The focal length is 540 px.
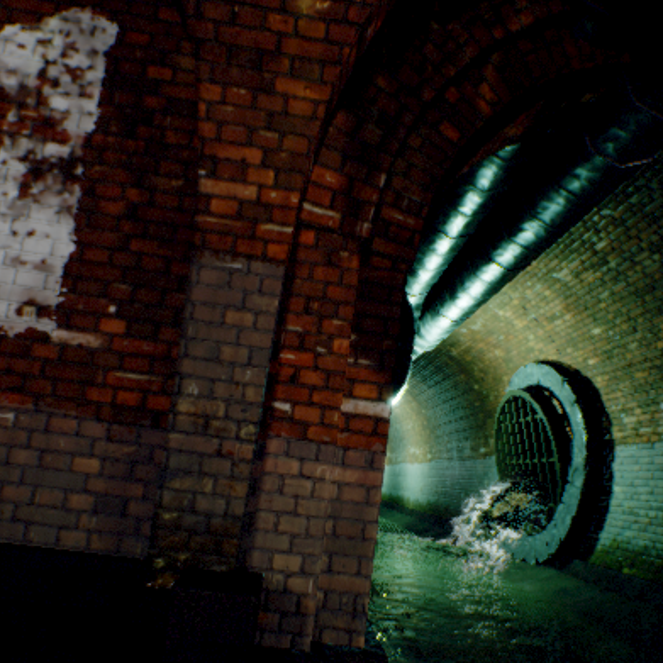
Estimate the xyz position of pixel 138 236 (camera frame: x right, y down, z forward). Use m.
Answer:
(-1.04, -0.49, 3.03)

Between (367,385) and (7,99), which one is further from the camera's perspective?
(7,99)

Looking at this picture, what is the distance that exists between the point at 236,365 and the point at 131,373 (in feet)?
1.95

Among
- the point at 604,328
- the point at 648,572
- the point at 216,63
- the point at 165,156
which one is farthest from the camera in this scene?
the point at 604,328

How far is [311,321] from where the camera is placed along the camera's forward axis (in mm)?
2874

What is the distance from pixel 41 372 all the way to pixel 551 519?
7.82 meters

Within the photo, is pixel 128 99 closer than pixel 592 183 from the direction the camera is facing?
Yes

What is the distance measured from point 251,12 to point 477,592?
7422 mm

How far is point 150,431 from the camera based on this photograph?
2762 millimetres

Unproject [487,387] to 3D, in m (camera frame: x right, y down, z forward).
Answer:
(3.43, 1.29, 11.83)

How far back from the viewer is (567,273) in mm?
7476

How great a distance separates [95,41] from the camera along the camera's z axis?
331 cm

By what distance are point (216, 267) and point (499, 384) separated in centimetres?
945

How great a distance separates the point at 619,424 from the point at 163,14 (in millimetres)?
6964

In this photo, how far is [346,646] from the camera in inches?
101

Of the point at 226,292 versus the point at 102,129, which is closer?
the point at 226,292

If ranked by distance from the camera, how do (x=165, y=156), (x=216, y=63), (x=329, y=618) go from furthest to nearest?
(x=165, y=156) > (x=216, y=63) > (x=329, y=618)

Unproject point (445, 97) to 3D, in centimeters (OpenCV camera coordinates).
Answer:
(67, -134, 340)

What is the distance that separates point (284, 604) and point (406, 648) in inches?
87.1

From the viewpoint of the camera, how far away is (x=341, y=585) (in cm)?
268

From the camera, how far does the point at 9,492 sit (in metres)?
2.63

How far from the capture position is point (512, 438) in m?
9.64

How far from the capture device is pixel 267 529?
258cm
